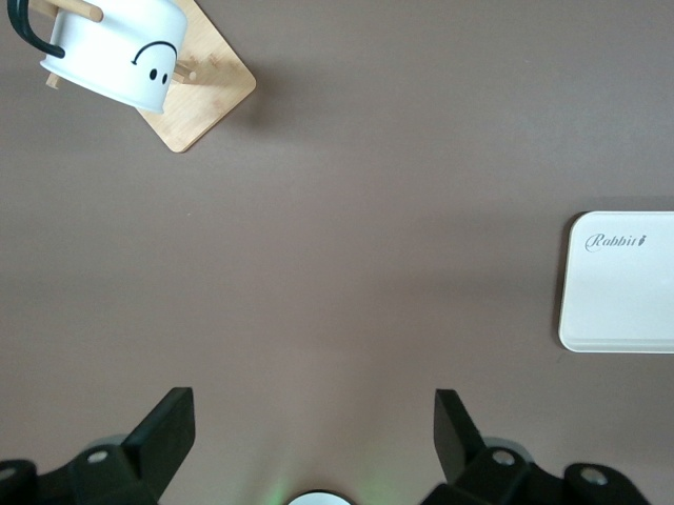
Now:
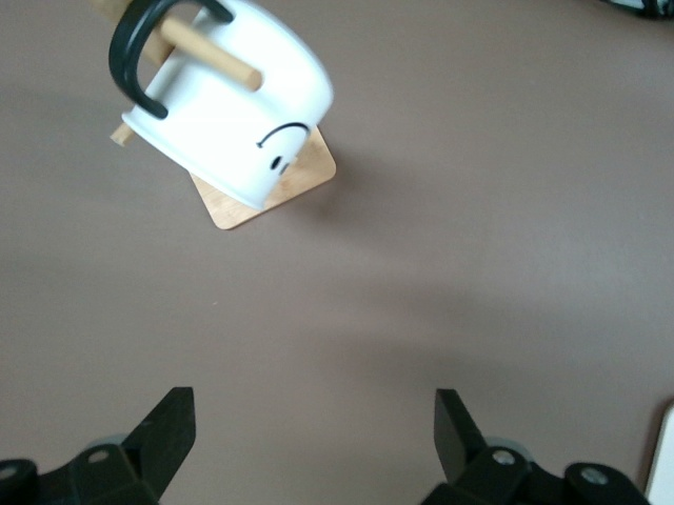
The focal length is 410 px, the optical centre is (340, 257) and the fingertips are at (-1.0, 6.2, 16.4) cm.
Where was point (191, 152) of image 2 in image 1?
[94, 78]
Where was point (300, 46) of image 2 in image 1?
out of view
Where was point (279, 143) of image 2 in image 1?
[150, 59]
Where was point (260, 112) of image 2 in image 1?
[122, 38]
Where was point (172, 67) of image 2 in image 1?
[59, 19]
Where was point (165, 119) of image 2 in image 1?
[65, 57]
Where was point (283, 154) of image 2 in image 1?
[157, 66]
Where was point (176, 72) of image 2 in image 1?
[62, 22]
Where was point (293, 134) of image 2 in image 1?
[158, 50]
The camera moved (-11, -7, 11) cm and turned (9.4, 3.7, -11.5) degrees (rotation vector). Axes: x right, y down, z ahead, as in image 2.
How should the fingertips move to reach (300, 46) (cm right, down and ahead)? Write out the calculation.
Match in image 1: out of view, so can't triangulate
Depth ~ 21.3 cm
Right of the camera = (x - centre x) * depth / focal length = (300 - 340) * 21.3 / 410 = -2.1 cm
Down from the camera = (y - centre y) * depth / focal length = (46 - 257) * 21.3 / 410 = -11.0 cm
Offset = (right, down, depth) - fingertips = (-2.1, -11.0, 21.3) - (-1.0, 6.2, 16.4) = (-1.1, -17.2, 4.9) cm
Between the fingers? no
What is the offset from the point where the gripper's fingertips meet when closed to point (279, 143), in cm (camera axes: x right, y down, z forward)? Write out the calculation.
Match in image 1: (150, 59)
Lens distortion: small
Corrected for the turn = (150, 59) rotated by (-9.4, -3.7, 11.5) degrees = (167, 98)
Shift in x = 167 - 279 = -112 px
Pixels from centre = 167 - 340 = -173 px
Depth = (focal length * move right - pixels from centre * move ahead) / shift = (410 * (-11) - (-173) * 11) / (-112) = (-4510 - (-1903)) / (-112) = -2607 / (-112) = 23.3 cm
Right of the camera = (x - centre x) * depth / focal length = (279 - 340) * 23.3 / 410 = -3.5 cm
Down from the camera = (y - centre y) * depth / focal length = (143 - 257) * 23.3 / 410 = -6.5 cm
Offset = (right, down, depth) - fingertips = (-3.5, -6.5, 23.3) - (-1.0, 6.2, 16.4) = (-2.5, -12.7, 6.9) cm
Between the fingers? no
